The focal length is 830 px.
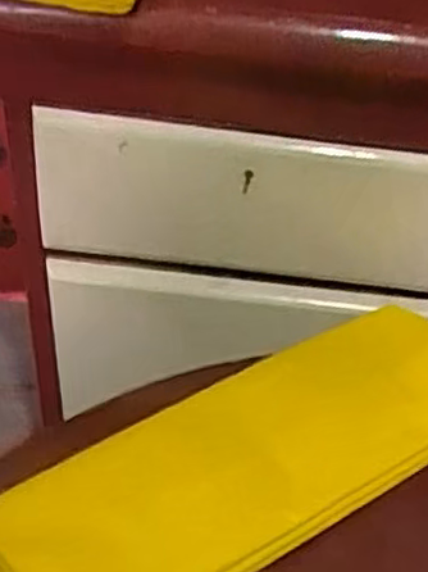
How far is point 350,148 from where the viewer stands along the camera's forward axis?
2.050ft

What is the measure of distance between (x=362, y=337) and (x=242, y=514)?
0.179m

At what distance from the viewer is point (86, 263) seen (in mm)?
716

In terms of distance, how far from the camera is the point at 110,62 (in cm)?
59.6

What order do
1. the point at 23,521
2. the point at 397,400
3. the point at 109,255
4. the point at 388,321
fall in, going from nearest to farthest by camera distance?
the point at 23,521
the point at 397,400
the point at 388,321
the point at 109,255

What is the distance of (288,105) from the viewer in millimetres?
603

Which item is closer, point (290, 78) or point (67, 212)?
point (290, 78)

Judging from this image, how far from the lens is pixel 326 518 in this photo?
50.1cm

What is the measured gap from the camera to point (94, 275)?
0.721 meters

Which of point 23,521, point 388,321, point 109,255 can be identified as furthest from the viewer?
point 109,255

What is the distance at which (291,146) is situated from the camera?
62.9 cm

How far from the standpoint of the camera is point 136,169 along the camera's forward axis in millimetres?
657

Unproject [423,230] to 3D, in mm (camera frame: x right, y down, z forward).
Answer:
(163, -42, 657)

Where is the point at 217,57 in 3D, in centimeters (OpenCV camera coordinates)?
(0.2, -15.3, 58.1)

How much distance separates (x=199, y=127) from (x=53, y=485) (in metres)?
0.285

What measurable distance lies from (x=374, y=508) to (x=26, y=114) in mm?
383

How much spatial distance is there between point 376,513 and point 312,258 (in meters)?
0.230

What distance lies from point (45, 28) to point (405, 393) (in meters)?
0.347

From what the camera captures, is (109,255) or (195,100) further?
(109,255)

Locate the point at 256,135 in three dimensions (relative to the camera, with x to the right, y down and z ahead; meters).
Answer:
(0.031, -0.109, 0.624)

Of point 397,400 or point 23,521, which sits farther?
point 397,400

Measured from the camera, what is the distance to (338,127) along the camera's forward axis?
0.612 meters

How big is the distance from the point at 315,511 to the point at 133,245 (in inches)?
11.62
